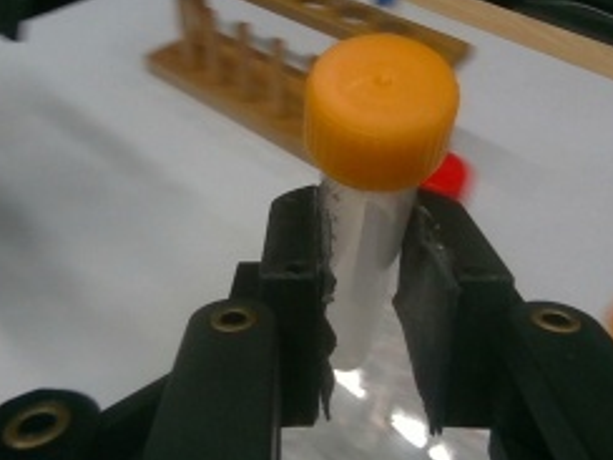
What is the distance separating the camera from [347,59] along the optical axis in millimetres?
74

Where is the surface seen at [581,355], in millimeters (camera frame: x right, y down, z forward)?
(32, 15, 64)

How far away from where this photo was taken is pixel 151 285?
11.77 inches

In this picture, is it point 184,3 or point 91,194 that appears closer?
point 91,194

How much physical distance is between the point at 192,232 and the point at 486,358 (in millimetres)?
264

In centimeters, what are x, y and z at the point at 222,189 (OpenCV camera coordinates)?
(-5.4, -2.6, 35.0)

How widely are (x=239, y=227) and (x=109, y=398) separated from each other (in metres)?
0.119

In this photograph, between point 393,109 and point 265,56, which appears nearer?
point 393,109

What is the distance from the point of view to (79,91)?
16.58 inches

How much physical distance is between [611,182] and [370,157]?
13.67 inches

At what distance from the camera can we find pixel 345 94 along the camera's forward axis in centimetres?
7.1

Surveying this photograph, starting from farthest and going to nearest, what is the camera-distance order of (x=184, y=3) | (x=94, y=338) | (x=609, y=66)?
(x=609, y=66) > (x=184, y=3) > (x=94, y=338)

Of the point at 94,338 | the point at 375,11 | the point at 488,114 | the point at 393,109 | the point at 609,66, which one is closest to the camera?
the point at 393,109

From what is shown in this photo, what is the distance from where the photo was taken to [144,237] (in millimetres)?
322

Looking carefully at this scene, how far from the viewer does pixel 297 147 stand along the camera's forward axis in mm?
363

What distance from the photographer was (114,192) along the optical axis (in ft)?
1.136

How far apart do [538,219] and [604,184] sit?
0.202 feet

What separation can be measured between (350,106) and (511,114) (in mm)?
375

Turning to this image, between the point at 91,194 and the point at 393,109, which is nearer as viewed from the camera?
the point at 393,109

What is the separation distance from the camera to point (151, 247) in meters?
0.316

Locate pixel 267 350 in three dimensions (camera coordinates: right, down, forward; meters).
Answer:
(-0.005, 0.014, 0.065)

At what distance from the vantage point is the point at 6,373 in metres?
0.263

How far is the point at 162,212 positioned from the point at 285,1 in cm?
15.5
